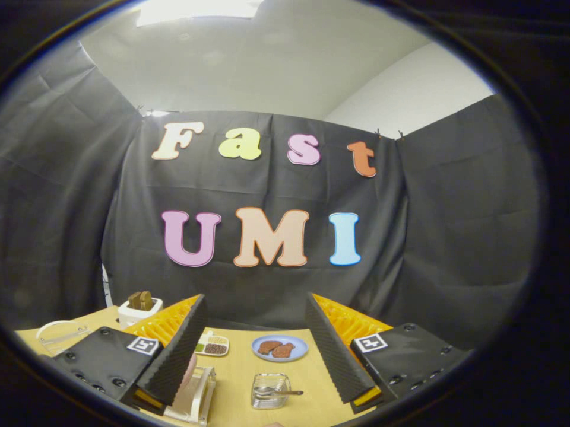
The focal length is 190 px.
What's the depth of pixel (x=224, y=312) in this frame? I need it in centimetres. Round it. around 77 centimeters
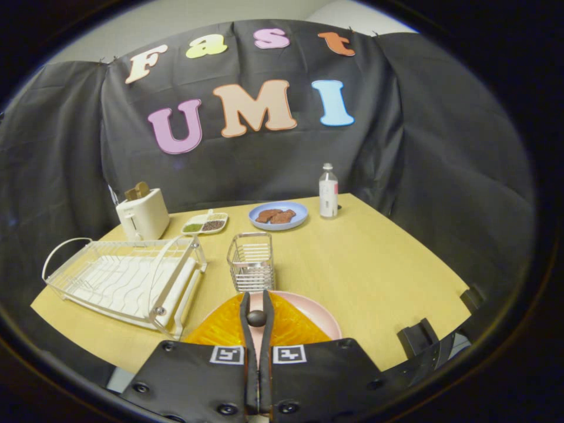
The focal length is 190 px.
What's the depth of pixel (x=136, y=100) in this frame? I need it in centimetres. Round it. around 62 centimeters
